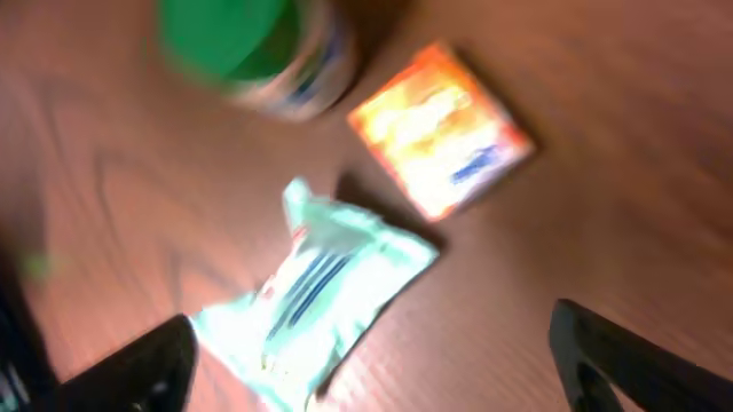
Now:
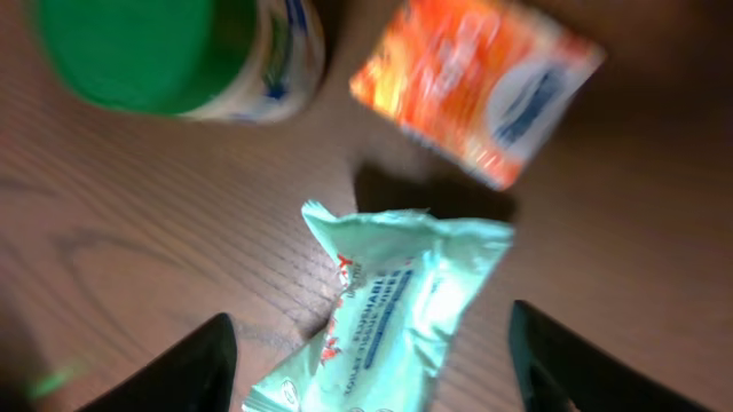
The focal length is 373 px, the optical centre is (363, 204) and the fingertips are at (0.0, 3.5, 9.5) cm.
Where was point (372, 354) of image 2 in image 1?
[297, 315]
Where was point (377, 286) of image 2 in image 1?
[319, 258]
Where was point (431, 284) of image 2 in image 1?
[363, 272]
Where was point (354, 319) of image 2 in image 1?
[292, 279]
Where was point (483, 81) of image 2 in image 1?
[447, 137]
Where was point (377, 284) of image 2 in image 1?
[319, 256]
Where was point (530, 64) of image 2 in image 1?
[482, 136]
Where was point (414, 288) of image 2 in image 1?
[348, 271]
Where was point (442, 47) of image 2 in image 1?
[427, 103]
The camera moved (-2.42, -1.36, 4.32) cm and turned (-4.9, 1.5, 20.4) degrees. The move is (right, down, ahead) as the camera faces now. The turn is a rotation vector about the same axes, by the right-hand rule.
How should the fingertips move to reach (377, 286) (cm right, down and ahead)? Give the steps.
Match in image 1: (319, 258)
Lens distortion: small
Corrected for the turn = (319, 258) rotated by (4.9, -1.5, -20.4) degrees = (326, 240)
Disparity in x = 326 - 377 = -51 px
Pixels from centre = 326 - 363 = -37 px
Depth = (focal length * move right - pixels from centre * move ahead) / disparity = (373 * (-2.42) - (-37) * 4.32) / (-51) = (-902.66 - (-159.84)) / (-51) = -742.82 / (-51) = 14.6 cm
Right of the camera = (x - centre x) * depth / focal length = (377 - 363) * 14.6 / 373 = 0.5 cm
Down from the camera = (y - centre y) * depth / focal length = (286 - 204) * 14.6 / 373 = 3.2 cm
From the fingertips = (right, down, depth) - fingertips = (0.5, 3.2, 14.6) - (0.0, 3.5, 9.5) = (0.5, -0.3, 5.1) cm
Between the fingers? no
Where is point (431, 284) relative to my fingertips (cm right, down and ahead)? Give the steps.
Match in image 1: (363, 272)
Lens distortion: small
Corrected for the turn = (363, 272) rotated by (4.9, -1.5, -20.4) degrees = (371, 238)
Disparity in x = 371 - 431 = -60 px
Pixels from centre = 371 - 363 = 8 px
Depth = (focal length * move right - pixels from centre * move ahead) / disparity = (373 * (-2.42) - 8 * 4.32) / (-60) = (-902.66 - 34.56) / (-60) = -937.22 / (-60) = 15.6 cm
Right of the camera = (x - centre x) * depth / focal length = (431 - 363) * 15.6 / 373 = 2.8 cm
Down from the camera = (y - centre y) * depth / focal length = (284 - 204) * 15.6 / 373 = 3.3 cm
From the fingertips = (right, down, depth) - fingertips = (2.8, 3.3, 15.6) - (0.0, 3.5, 9.5) = (2.8, -0.2, 6.1) cm
Between the fingers? no
